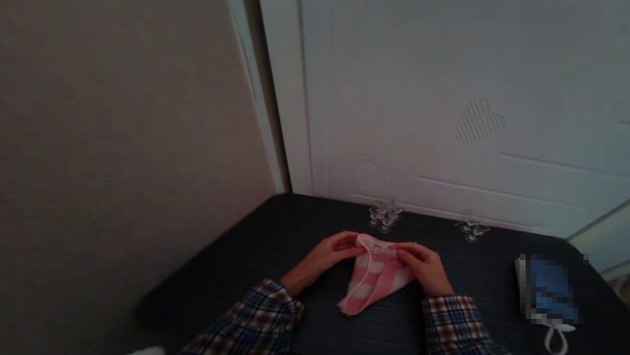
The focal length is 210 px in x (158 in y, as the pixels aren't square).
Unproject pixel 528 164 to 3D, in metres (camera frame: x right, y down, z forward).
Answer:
(0.396, -0.044, 0.302)

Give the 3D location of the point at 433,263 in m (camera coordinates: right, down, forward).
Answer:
(0.173, 0.174, 0.263)

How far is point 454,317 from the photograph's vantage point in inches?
7.61

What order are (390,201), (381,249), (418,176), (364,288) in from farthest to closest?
(390,201), (418,176), (381,249), (364,288)

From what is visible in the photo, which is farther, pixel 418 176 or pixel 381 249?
pixel 418 176

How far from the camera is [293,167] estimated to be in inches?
21.33

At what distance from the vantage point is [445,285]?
230 mm

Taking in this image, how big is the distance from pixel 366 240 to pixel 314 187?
10.58 inches

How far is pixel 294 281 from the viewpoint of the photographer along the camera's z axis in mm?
291

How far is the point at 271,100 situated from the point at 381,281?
46.2cm

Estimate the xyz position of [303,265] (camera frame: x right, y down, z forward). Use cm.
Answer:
(-2.0, 17.0, 30.5)

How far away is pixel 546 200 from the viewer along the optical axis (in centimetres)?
31.1

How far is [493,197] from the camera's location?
356 mm

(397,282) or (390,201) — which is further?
(390,201)

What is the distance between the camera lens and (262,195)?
55.3 cm

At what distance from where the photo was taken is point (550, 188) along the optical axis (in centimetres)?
29.9

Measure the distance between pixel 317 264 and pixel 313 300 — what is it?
0.08m

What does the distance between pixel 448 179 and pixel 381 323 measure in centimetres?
36.7

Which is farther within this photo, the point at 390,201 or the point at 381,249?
the point at 390,201

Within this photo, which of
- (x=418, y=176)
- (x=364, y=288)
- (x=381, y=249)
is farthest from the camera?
(x=418, y=176)

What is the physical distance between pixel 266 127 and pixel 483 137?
415mm

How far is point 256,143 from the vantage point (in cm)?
48.5

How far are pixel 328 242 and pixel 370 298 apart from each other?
0.424 ft
